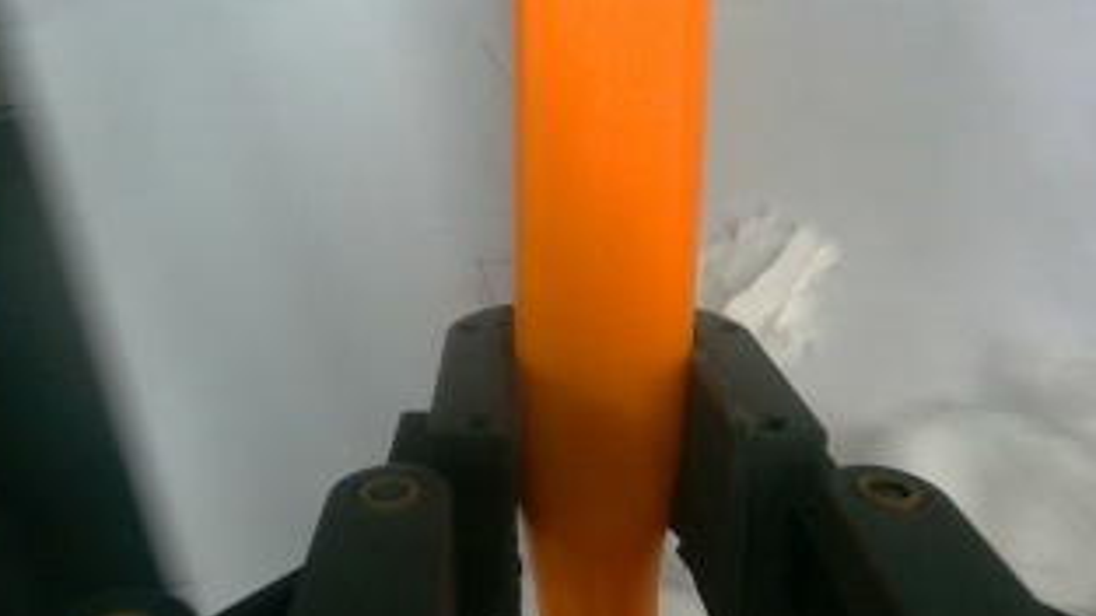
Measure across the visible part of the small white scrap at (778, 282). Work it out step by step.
Actual span ≈ 2.6 cm
Opposite edges: (716, 238), (818, 311)
Span in the image = sqrt((818 - 716)^2 + (311 - 238)^2) = 125 px
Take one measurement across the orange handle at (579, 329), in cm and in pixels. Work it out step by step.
Actual span ≈ 2.0 cm
Opposite edges: (519, 329), (691, 329)
Span in the image = 691 - 519 = 172 px
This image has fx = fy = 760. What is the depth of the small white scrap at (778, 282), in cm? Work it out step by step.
Distance from the camera = focal length * actual span / span in the image = 760 * 2.6 / 125 = 15.8 cm
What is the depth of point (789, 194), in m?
0.16
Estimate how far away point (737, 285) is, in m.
0.16
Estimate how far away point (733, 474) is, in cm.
7.6
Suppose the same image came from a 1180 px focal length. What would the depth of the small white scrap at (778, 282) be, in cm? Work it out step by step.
Distance from the camera = focal length * actual span / span in the image = 1180 * 2.6 / 125 = 24.5 cm
